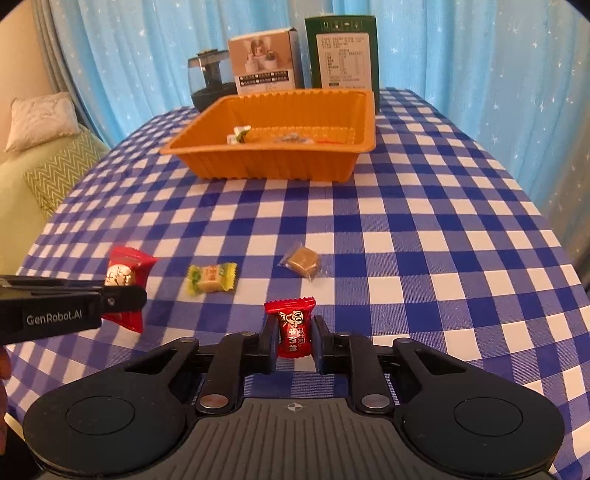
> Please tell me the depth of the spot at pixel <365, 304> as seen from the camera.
around 8.3 in
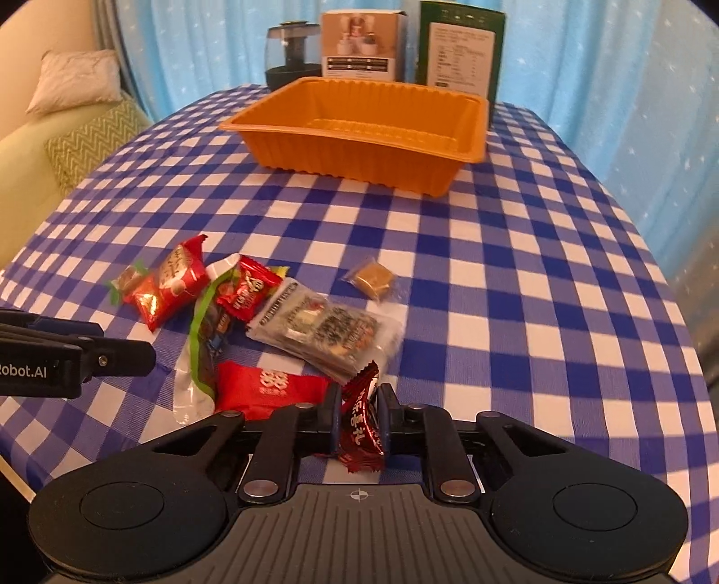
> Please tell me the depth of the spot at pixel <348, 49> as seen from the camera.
around 17.9 in
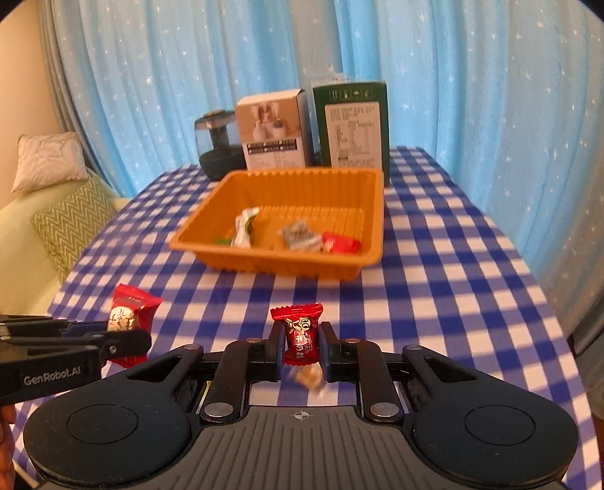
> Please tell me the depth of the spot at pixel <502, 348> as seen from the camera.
around 9.3 in
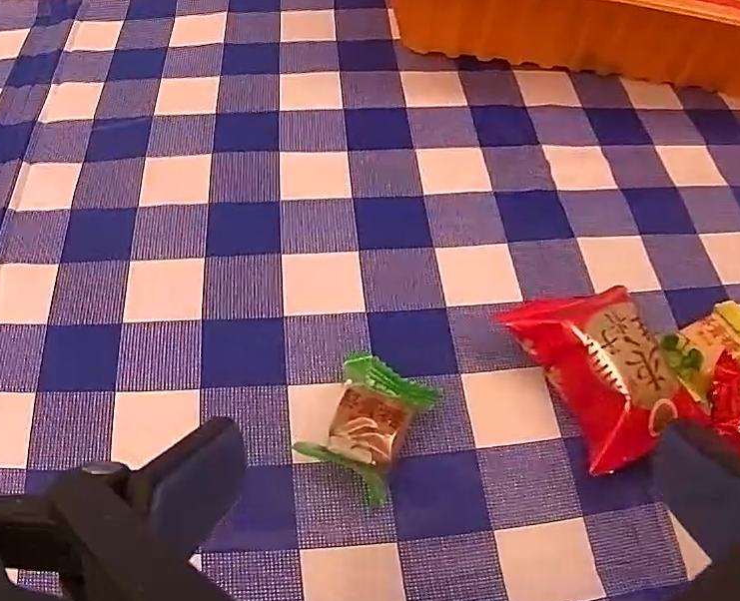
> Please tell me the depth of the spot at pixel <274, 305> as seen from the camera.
around 10.1 in
